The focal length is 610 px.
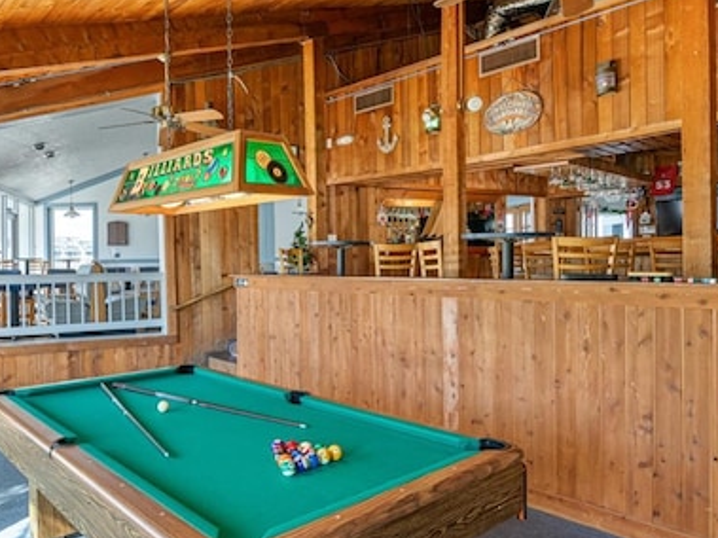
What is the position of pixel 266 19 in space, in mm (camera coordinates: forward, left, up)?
(6343, 999, 2643)

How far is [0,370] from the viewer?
5.77 m

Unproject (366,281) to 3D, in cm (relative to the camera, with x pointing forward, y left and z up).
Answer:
(473, -4, -9)

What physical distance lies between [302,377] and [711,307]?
3.19 m

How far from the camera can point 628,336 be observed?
335 centimetres

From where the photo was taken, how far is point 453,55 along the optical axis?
4939 millimetres

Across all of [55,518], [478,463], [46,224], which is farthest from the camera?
[46,224]

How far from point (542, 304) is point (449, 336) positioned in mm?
714

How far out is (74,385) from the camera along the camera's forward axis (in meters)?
3.10

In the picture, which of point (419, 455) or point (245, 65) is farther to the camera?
point (245, 65)

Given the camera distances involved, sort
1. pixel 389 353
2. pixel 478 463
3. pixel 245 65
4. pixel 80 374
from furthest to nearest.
pixel 245 65
pixel 80 374
pixel 389 353
pixel 478 463

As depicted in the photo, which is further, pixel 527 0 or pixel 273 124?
pixel 273 124

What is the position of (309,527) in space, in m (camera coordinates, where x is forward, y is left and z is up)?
(1.51, 0.13, -0.64)

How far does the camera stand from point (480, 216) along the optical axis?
1095 cm

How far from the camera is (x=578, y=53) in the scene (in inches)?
205

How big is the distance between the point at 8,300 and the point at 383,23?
531 cm

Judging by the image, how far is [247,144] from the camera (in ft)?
9.35

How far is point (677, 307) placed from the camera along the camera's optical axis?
319cm

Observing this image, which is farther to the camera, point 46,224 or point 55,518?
point 46,224

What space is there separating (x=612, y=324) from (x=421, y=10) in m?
5.49

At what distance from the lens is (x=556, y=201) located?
34.8 feet

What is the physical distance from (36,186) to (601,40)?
39.6 ft

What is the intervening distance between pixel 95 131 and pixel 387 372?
23.5 feet
